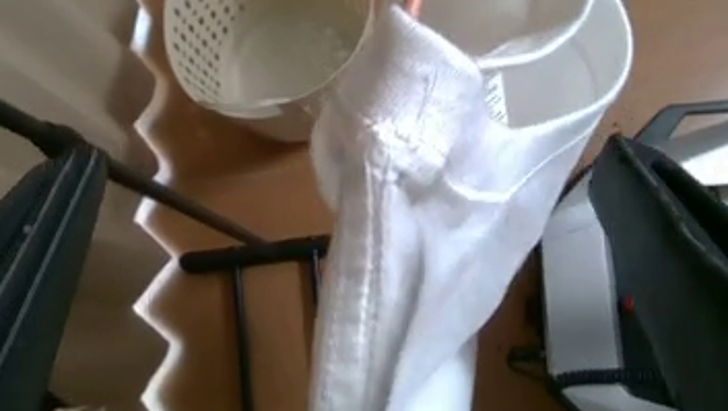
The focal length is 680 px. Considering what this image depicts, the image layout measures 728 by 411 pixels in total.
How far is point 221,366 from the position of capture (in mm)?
1358

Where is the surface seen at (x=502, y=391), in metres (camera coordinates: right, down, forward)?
(0.253, 0.346, 1.281)

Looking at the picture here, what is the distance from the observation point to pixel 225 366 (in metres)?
1.357

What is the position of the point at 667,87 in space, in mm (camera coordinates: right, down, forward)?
(549, -216, 1274)

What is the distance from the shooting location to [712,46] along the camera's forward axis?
4.171 feet

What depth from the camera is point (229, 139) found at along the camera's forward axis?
1.471m

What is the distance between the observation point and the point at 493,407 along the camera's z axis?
127.9 centimetres

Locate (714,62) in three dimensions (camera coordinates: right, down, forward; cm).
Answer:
(62.8, -25.8, 126.5)

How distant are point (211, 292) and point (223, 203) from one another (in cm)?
19.5

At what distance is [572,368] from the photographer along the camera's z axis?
1015 millimetres

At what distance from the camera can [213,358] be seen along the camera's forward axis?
4.477ft

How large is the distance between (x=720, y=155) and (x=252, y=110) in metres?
0.726

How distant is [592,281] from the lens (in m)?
1.026

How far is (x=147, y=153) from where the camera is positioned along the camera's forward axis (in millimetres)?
1305
